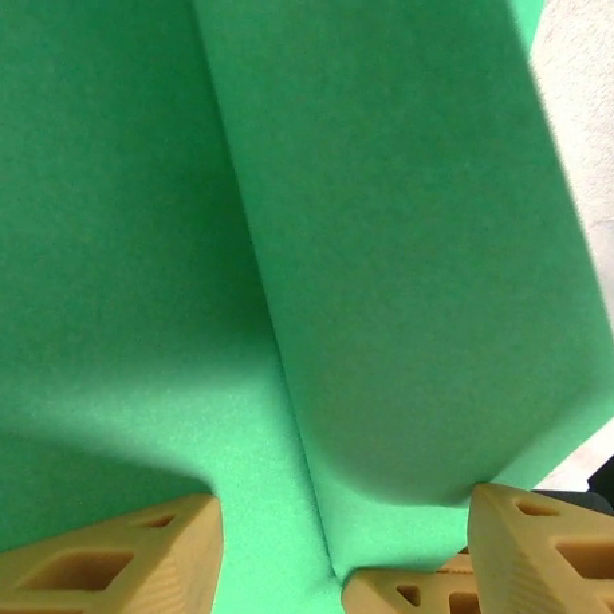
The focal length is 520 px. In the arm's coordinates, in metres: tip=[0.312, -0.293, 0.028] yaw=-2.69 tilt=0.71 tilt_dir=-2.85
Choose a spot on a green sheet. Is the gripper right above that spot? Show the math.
Green sheet: at (99, 376)
Where the gripper would land: (316, 487)
Gap right in the image ≈ -0.028 m
Gap up in the image ≈ 0.036 m
Image right, in the arm's axes = (cos(yaw), sin(yaw)) = (cos(-2.69), sin(-2.69)) = (-0.900, -0.436)
Image up, in the arm's axes = (-sin(yaw), cos(yaw)) = (0.436, -0.900)
Move = gap right × image right + gap up × image up = -0.028 × (-0.900, -0.436) + 0.036 × (0.436, -0.900) = (0.041, -0.020) m
Target = tip + move = (0.312, -0.293) + (0.041, -0.020) = (0.353, -0.313) m
Distance to move = √(0.041² + (-0.020)²) = 0.046 m
Lined up (within 0.02 m)? 0.046 ≥ 0.02, so no
